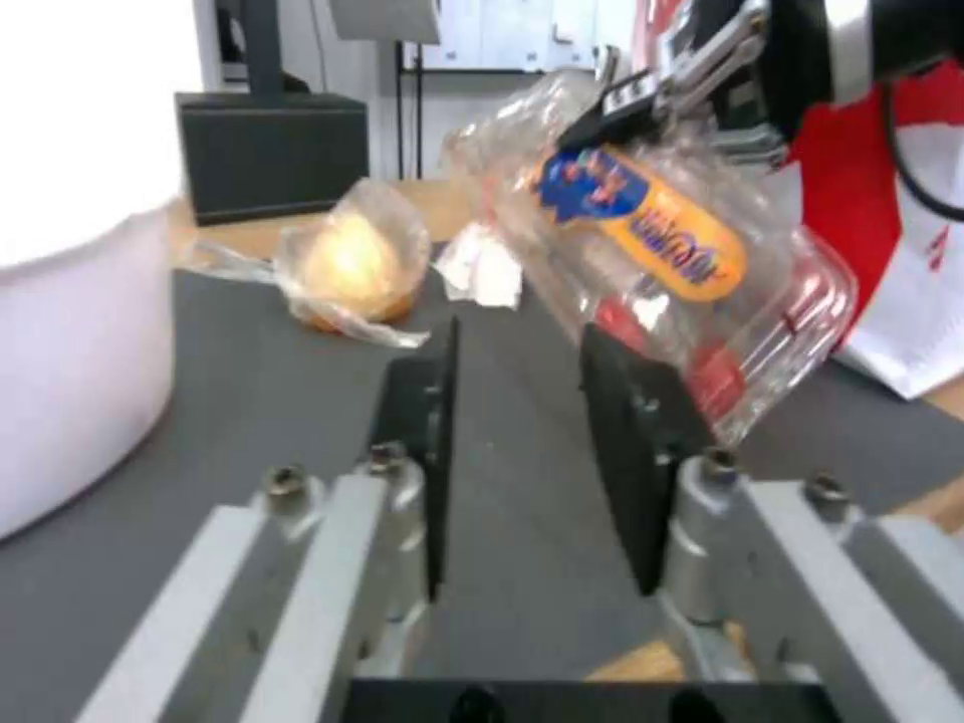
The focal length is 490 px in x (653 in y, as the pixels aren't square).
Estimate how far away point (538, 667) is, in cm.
17.1
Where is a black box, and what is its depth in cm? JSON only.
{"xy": [262, 154], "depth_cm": 53.6}
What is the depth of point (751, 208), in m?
0.202
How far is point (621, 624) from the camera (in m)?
0.185
